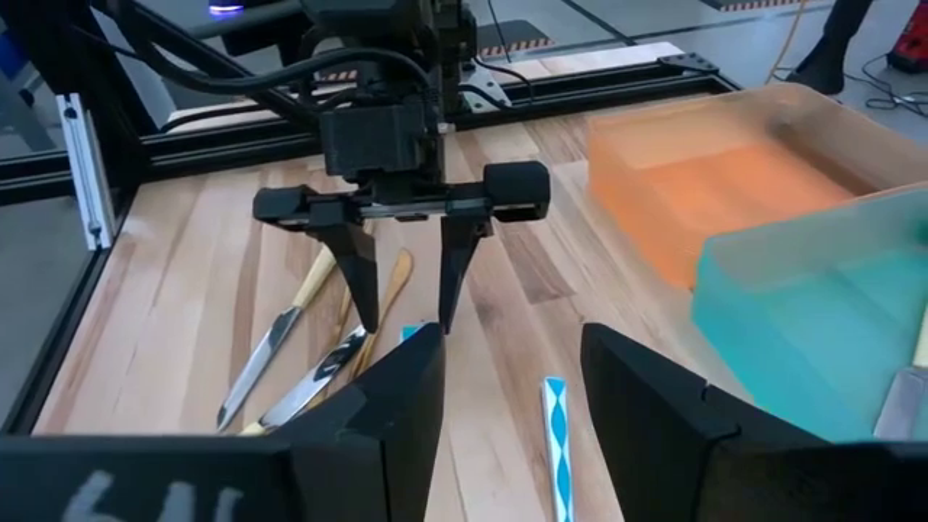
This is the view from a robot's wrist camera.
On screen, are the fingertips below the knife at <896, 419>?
No.

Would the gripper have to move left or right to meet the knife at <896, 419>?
Right, no doubt.

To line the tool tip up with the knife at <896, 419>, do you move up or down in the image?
Move down in the image.

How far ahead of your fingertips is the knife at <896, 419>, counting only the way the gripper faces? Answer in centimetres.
Looks like 15.2 cm.

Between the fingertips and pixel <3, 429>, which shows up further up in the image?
The fingertips are further up in the image.

